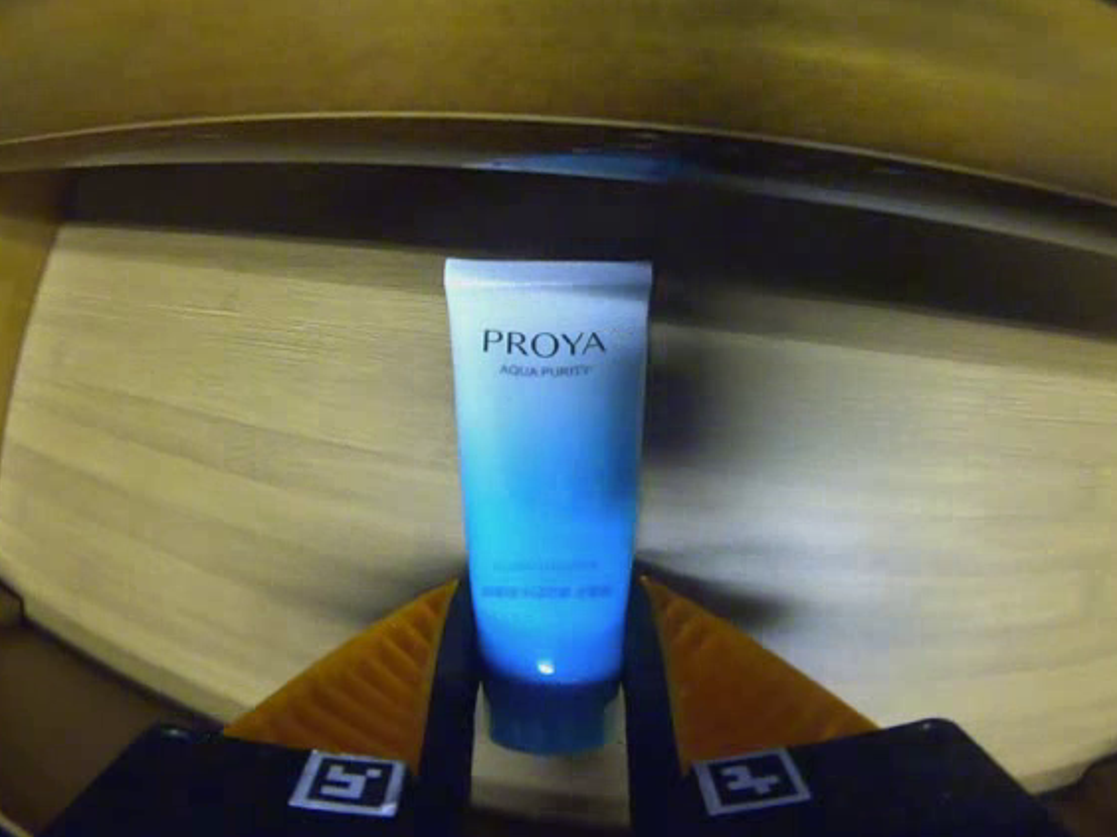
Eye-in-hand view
From the camera, how far is the tube located at (545,313)?
Options: 16 in | 4 in | 8 in
4 in

How about the tube located at (545,313), does it exceed 0.6 in across?
Options: No | Yes
Yes

